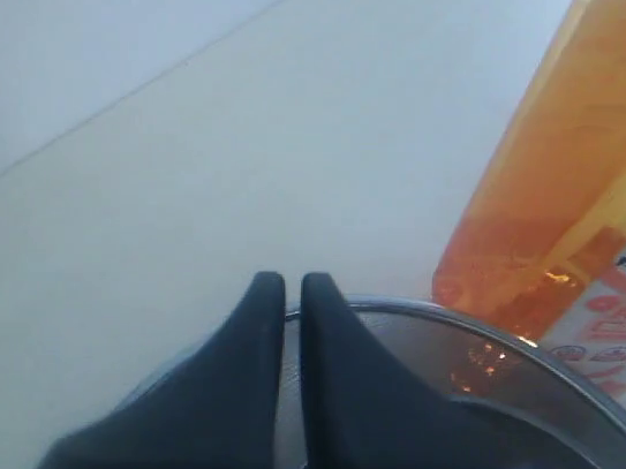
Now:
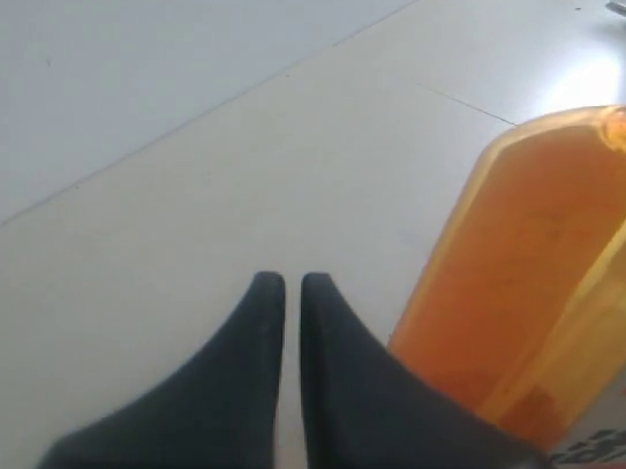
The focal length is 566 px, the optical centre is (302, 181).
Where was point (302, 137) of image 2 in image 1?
[389, 9]
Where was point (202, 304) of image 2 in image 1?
[297, 163]
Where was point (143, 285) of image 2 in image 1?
[245, 146]
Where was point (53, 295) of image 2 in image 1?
[170, 153]
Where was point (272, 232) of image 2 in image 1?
[360, 101]
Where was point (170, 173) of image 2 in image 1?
[262, 46]
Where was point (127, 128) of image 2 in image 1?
[221, 2]
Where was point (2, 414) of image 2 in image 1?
[140, 244]
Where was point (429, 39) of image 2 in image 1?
out of view
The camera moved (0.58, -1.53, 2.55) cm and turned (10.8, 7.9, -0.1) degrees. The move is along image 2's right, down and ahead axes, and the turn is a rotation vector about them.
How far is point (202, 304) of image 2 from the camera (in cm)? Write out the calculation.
Same point in image 1: (297, 163)
Lens distortion: small
With the camera's turn undone = (297, 163) rotated by (-10.8, -7.9, 0.1) degrees = (218, 271)
Disparity in y = 271 - 304 = -33 px
Pixels from centre = 271 - 181 = 90 px
Depth = (focal length * move down - pixels from centre * move ahead) / disparity = (566 * (-1.53) - 90 * 2.55) / (-33) = (-865.98 - 229.5) / (-33) = -1095.48 / (-33) = 33.2 cm
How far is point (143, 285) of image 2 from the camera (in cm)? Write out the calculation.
Same point in image 1: (245, 146)
Lens distortion: small
With the camera's turn undone = (245, 146) rotated by (-10.8, -7.9, 0.1) degrees = (164, 254)
Disparity in y = 254 - 285 = -31 px
Pixels from centre = 254 - 181 = 73 px
Depth = (focal length * move down - pixels from centre * move ahead) / disparity = (566 * (-1.53) - 73 * 2.55) / (-31) = (-865.98 - 186.15) / (-31) = -1052.13 / (-31) = 33.9 cm
